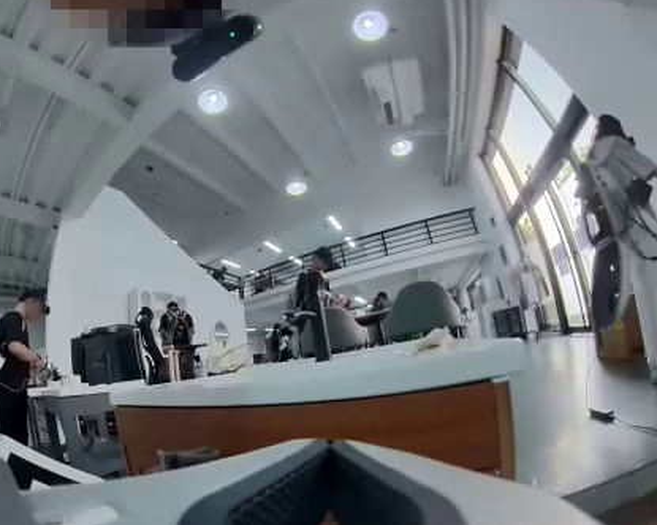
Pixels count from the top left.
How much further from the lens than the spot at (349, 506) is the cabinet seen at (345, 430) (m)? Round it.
By about 0.1 meters.
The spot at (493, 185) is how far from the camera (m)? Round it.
About 5.0 meters from the camera.
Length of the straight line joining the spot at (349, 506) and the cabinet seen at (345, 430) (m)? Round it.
Around 0.1 meters, point to point.
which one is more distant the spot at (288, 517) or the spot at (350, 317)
The spot at (350, 317) sits farther back.
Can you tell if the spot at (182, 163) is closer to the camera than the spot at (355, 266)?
yes
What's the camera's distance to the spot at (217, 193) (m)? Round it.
Around 6.1 meters.
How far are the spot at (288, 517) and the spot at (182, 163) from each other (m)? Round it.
Just about 6.5 meters.
